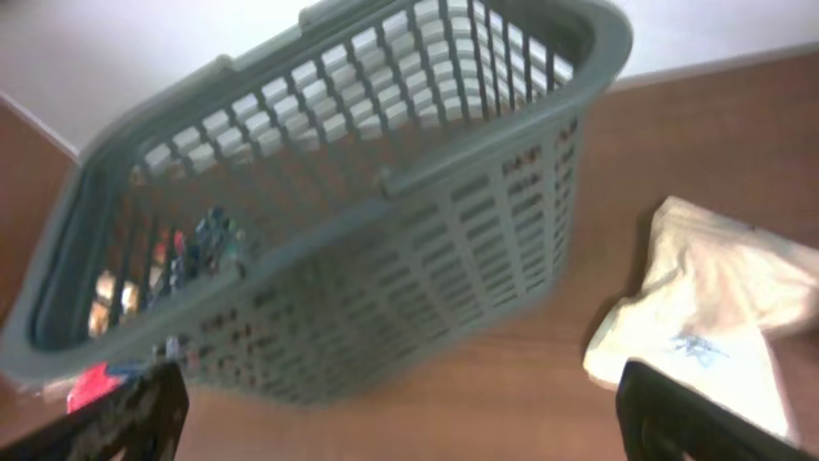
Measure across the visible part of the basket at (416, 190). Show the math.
Physical span ≈ 44.0 cm
Edge pixels: (59, 202), (572, 202)
Span in pixels = 572 - 59 = 513 px
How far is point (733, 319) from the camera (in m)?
0.338
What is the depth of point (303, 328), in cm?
29.8
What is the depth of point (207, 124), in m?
0.500
